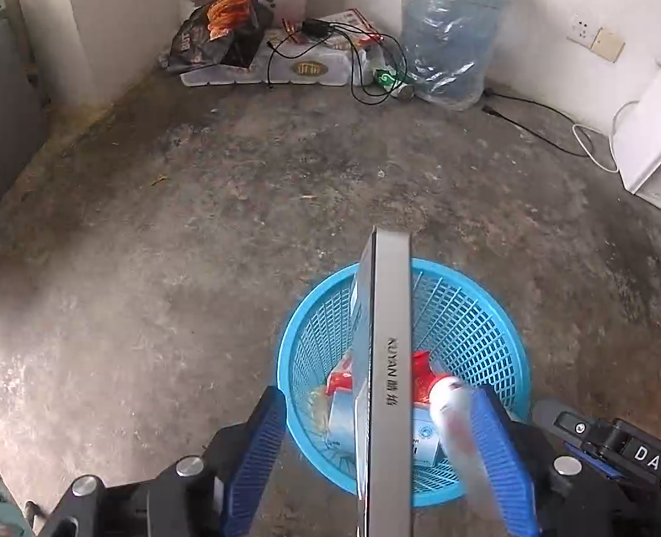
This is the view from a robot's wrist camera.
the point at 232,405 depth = 52.3 centimetres.
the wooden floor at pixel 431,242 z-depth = No wooden floor in this image.
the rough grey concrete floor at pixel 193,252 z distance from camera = 65.0 centimetres.
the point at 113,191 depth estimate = 71.8 centimetres.
